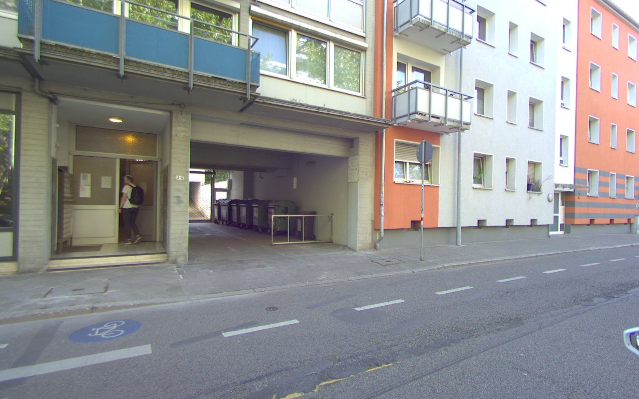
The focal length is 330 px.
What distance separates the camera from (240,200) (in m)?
17.0

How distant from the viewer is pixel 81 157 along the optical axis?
8.58 meters

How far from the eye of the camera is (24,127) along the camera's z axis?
612cm

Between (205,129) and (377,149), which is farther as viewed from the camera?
(377,149)

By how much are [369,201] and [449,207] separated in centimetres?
357

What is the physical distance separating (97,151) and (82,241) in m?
2.33

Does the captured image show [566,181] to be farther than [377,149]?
Yes

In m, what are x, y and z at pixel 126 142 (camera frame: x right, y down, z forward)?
(-5.43, -1.58, 9.12)

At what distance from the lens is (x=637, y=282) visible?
266 inches

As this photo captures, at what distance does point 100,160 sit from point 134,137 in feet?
3.45

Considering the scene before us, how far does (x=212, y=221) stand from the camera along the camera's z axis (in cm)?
1960

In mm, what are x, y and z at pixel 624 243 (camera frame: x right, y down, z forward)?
(12981, 1716, 14070)

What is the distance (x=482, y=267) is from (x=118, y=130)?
10205mm

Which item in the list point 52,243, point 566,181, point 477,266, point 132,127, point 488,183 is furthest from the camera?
point 566,181

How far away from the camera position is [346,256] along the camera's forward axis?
28.9 ft

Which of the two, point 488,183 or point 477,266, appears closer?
point 477,266

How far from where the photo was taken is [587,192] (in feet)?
58.4

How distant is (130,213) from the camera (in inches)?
350

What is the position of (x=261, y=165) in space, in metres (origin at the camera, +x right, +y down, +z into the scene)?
(-2.70, -1.57, 14.75)

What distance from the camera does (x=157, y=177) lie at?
9403 millimetres

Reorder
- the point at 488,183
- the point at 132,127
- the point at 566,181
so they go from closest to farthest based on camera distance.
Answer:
the point at 132,127, the point at 488,183, the point at 566,181

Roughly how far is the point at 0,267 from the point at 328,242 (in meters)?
7.75

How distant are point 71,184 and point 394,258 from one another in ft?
28.4
